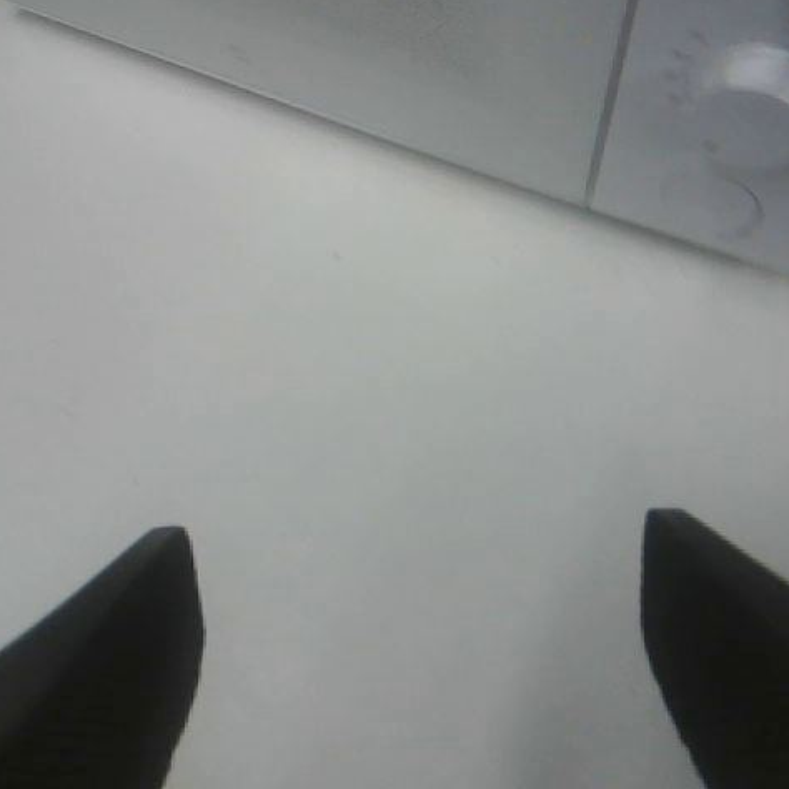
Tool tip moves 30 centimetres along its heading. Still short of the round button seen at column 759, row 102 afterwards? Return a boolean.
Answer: False
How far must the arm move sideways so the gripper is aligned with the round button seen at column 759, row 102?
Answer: 10.7 centimetres to the right
